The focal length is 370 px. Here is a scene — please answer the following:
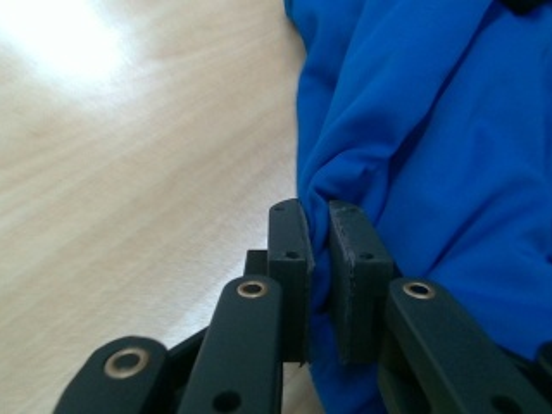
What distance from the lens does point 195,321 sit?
118 mm

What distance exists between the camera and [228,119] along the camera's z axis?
0.16m

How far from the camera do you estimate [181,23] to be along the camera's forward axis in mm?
190

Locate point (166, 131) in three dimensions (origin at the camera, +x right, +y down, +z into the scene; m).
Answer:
(-0.046, -0.031, 0.156)

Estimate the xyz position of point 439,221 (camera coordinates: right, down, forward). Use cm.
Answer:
(4.4, 0.4, 9.9)

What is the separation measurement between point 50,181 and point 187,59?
3.21 inches

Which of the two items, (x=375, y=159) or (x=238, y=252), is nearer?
(x=375, y=159)

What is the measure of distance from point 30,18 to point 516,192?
0.24 metres

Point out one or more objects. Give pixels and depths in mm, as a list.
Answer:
- blue cloth (475,173): 109 mm

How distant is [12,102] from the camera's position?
0.17 metres

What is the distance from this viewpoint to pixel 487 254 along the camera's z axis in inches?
3.76

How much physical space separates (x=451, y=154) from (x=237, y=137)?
81 millimetres

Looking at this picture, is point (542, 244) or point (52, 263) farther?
point (52, 263)

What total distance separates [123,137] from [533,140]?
150 millimetres

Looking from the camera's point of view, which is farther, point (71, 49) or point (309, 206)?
point (71, 49)

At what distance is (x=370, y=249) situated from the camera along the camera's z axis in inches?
3.04

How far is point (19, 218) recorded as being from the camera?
13.9cm

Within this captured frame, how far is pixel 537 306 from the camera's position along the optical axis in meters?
0.09
